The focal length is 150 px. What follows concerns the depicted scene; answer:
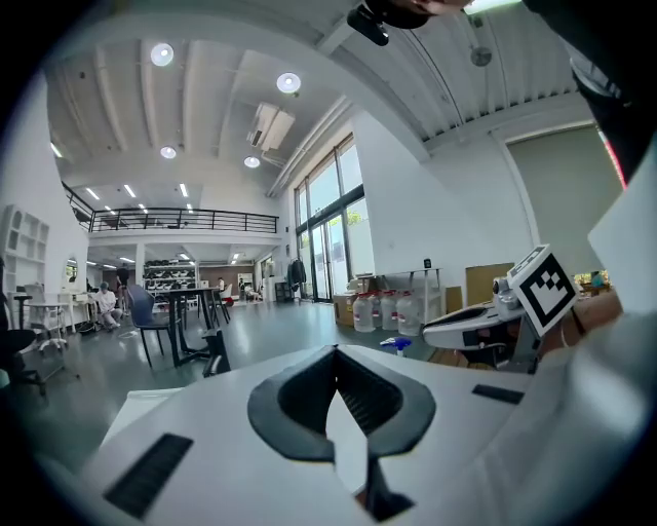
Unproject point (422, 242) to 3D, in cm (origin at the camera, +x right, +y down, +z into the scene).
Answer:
(132.7, -35.9, 206.3)

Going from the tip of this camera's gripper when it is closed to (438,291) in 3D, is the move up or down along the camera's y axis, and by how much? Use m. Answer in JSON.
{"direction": "down", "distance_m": 0.233}

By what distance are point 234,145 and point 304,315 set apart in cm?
621.0

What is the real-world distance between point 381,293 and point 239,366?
1.885 m

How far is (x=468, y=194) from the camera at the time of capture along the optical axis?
146.7 cm

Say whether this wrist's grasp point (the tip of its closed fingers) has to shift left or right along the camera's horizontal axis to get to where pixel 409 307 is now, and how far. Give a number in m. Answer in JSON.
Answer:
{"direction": "right", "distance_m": 0.901}

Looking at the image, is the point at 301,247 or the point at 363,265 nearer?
the point at 363,265

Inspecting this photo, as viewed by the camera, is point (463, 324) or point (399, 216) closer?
point (463, 324)

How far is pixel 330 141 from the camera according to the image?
353.7 cm

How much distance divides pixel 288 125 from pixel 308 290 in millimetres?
5112

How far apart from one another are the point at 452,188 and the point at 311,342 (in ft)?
8.891

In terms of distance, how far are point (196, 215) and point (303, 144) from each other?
4414 millimetres

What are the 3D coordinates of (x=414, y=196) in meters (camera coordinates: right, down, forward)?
(1.258, -1.078, 2.078)

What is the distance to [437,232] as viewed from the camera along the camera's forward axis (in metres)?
1.869

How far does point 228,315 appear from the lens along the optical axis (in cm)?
298.0

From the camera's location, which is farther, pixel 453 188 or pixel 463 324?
pixel 453 188

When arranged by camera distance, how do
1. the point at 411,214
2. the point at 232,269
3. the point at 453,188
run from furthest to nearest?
the point at 232,269
the point at 411,214
the point at 453,188

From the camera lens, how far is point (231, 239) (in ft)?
16.324

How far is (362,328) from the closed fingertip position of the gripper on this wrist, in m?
2.086

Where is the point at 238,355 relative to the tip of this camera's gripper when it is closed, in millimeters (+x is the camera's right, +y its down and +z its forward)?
(-1014, 909, 1297)

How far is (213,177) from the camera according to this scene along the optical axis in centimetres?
470.6

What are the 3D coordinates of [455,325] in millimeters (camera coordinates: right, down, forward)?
(158, 74, 160)

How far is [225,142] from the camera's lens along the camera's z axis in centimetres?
393.4

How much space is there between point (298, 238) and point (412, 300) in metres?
4.606

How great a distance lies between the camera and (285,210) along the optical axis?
18.463 ft

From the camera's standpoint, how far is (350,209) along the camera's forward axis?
140.57 inches

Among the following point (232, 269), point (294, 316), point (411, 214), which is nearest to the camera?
point (411, 214)
